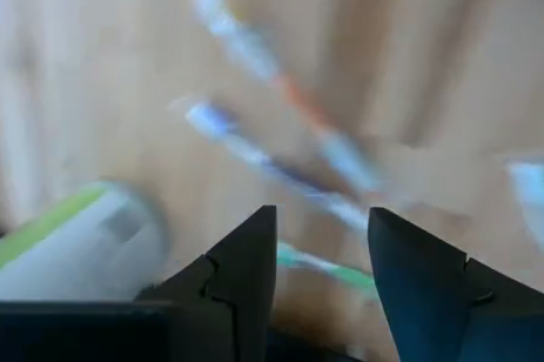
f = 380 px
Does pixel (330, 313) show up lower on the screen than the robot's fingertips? Yes.
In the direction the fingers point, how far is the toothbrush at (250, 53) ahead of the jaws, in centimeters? Approximately 17.8 centimeters.
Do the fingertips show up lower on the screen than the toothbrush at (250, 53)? Yes.
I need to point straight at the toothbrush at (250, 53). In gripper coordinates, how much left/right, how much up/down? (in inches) Shift 1.4 inches left and 1.5 inches up.
